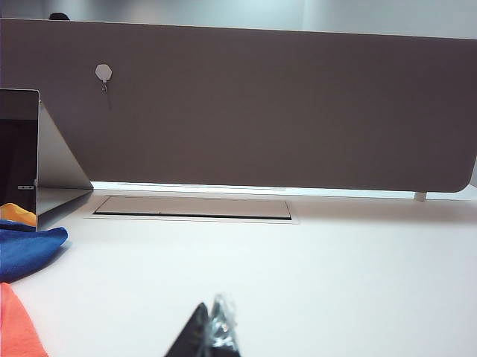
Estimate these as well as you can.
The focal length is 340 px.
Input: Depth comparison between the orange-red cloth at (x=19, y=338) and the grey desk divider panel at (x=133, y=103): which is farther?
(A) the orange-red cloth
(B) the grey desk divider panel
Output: (B) the grey desk divider panel
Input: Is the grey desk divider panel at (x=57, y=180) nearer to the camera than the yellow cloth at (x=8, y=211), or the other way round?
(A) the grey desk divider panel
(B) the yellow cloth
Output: (B) the yellow cloth
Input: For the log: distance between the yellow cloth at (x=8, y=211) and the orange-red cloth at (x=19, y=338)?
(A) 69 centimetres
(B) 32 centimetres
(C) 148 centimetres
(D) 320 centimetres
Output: (B) 32 centimetres
